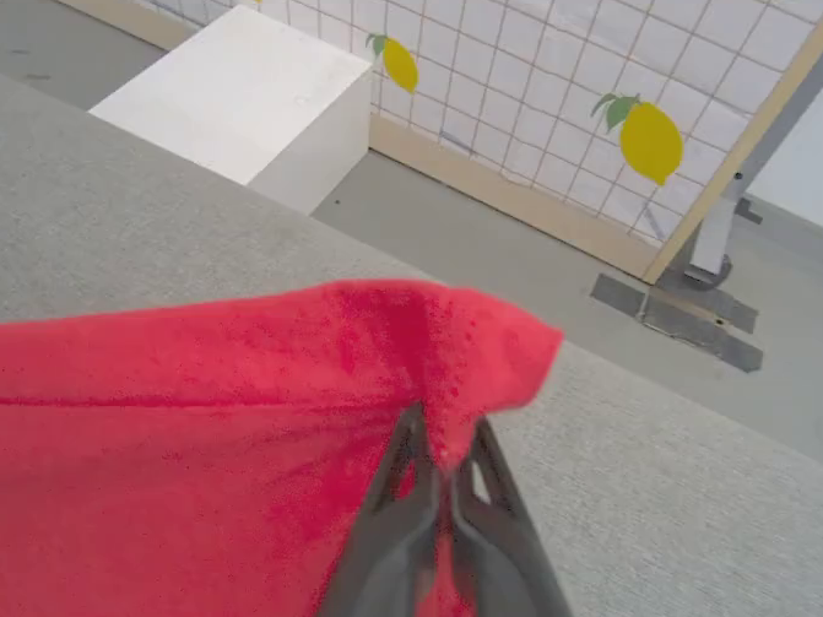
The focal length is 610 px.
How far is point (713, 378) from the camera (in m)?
0.826
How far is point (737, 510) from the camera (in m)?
0.322
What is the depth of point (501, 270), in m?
0.874
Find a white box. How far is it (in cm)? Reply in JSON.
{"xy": [248, 103], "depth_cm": 75.0}
